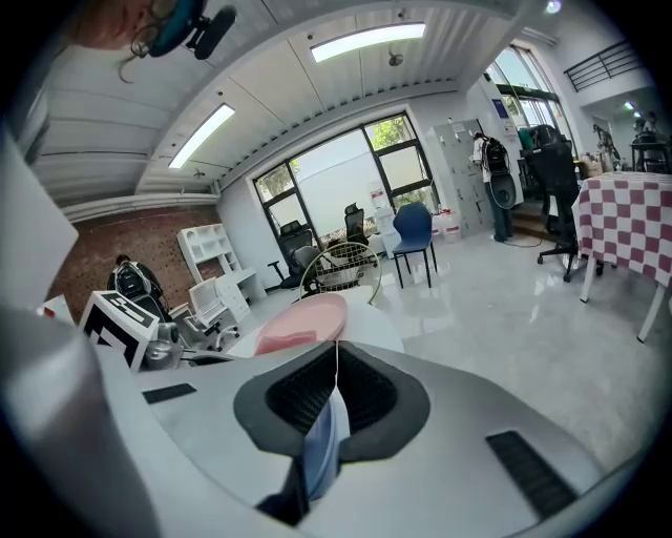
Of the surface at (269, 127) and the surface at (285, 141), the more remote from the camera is the surface at (285, 141).
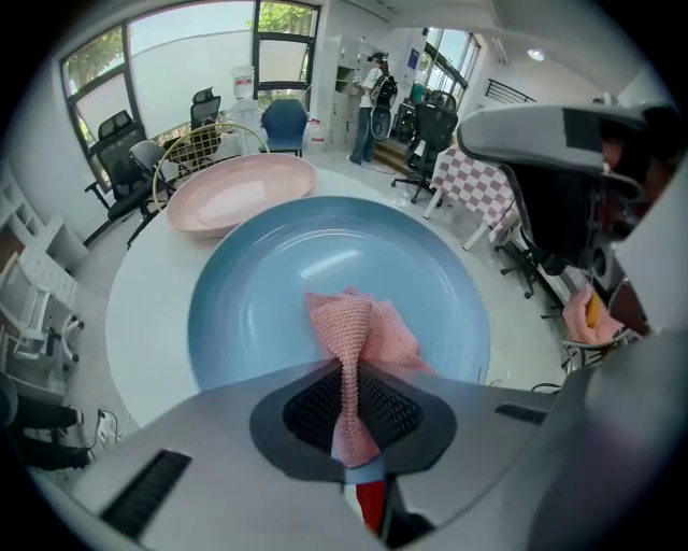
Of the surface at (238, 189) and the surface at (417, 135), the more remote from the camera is the surface at (417, 135).
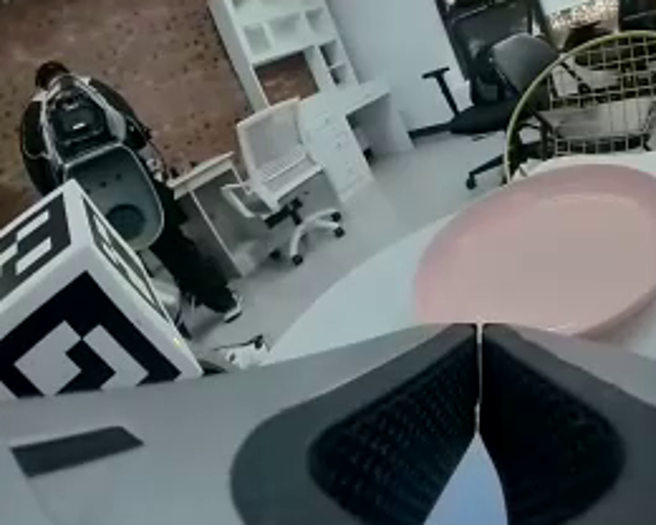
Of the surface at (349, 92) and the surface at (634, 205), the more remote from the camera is the surface at (349, 92).
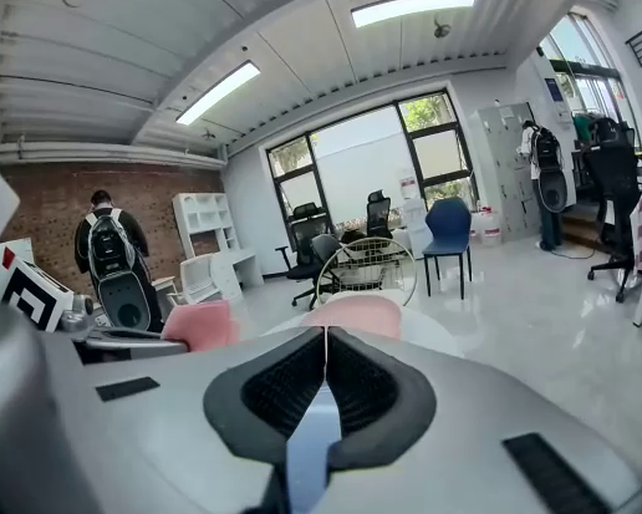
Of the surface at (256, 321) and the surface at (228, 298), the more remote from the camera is the surface at (228, 298).
